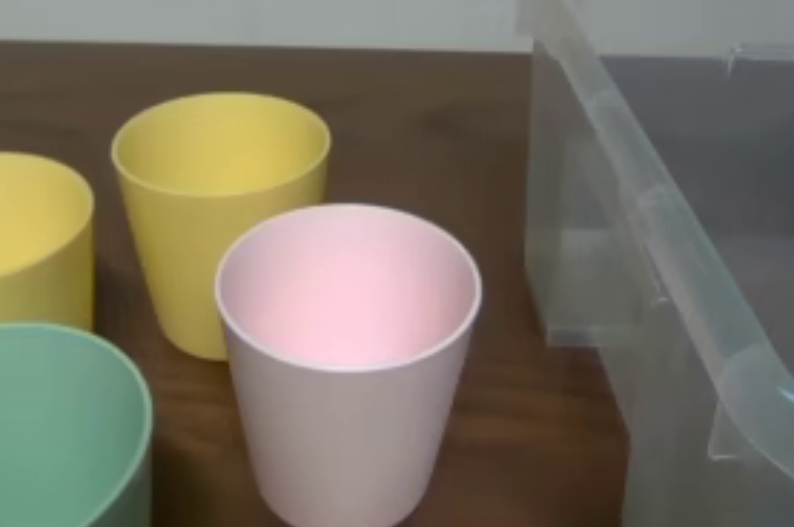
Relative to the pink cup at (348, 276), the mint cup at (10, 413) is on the left in the image.
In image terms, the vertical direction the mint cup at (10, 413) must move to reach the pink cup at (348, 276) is up.
